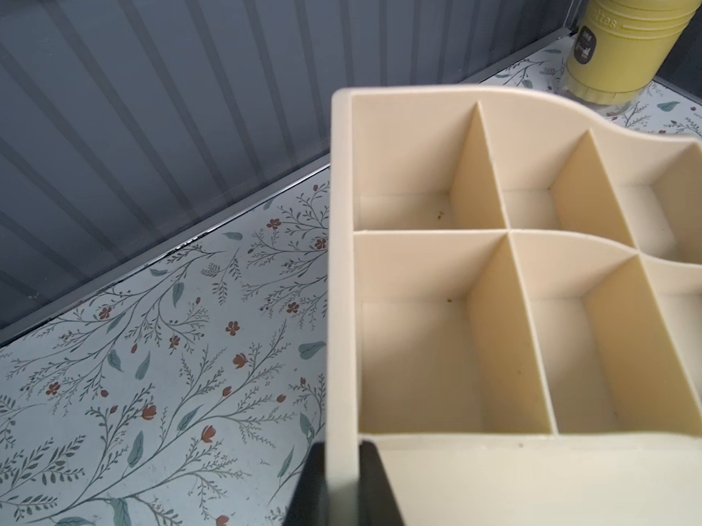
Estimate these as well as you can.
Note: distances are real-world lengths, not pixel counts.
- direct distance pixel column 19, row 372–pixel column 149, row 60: 14.6 in.
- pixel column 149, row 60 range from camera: 14.3 in.
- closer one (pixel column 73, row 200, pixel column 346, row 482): Pixel column 346, row 482.
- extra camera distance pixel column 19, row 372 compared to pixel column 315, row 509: 13.7 in.
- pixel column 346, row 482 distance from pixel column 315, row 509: 0.5 in.
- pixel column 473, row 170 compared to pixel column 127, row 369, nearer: Pixel column 473, row 170.
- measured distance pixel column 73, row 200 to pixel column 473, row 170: 18.0 in.
